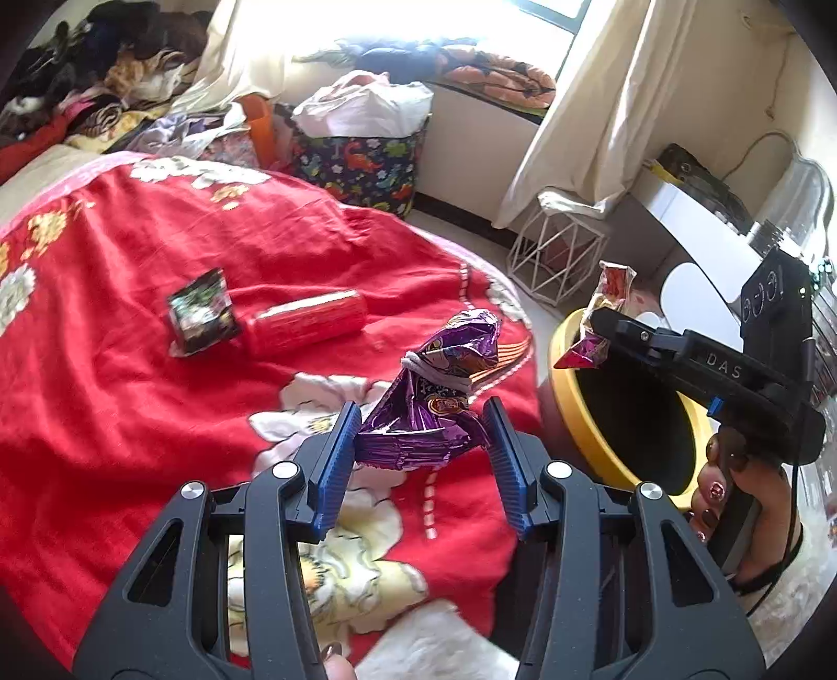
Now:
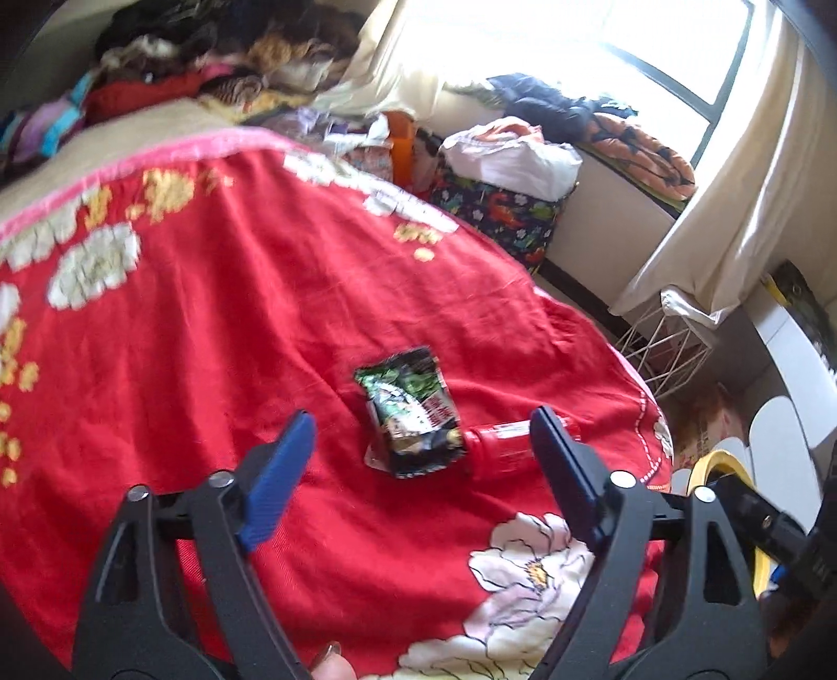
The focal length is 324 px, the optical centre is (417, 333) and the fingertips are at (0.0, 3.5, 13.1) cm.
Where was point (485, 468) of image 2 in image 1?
[260, 341]
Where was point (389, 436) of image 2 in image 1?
[182, 330]
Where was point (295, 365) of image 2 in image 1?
[128, 306]
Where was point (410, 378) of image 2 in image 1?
[205, 291]
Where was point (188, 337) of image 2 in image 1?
[66, 315]
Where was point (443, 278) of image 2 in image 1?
[242, 217]
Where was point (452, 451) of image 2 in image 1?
[223, 329]
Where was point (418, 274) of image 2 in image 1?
[222, 221]
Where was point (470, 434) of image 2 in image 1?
[249, 319]
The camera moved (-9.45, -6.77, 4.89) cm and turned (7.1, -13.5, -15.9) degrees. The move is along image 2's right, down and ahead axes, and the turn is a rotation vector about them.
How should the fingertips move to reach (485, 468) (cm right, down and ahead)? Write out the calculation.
Same point in image 1: (260, 341)
Lens distortion: too large to triangulate
Estimated depth ≈ 16.5 cm
Right of the camera ≈ 3.8 cm
Down from the camera ≈ 7.5 cm
Offset = (right, down, depth) - fingertips = (3.8, 7.5, 16.5) - (0.0, 3.5, 13.1) = (3.8, 4.0, 3.4) cm
Is that point where the fingertips would close? no
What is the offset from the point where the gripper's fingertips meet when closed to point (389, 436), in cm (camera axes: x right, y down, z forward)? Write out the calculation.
Same point in image 1: (182, 330)
Lens distortion: too large to triangulate
Estimated depth ≈ 15.6 cm
Right of the camera ≈ -1.4 cm
Down from the camera ≈ 5.2 cm
Offset = (right, down, depth) - fingertips = (-1.4, 5.2, 15.6) - (0.0, 3.5, 13.1) = (-1.4, 1.7, 2.5) cm
Is that point where the fingertips would close? no
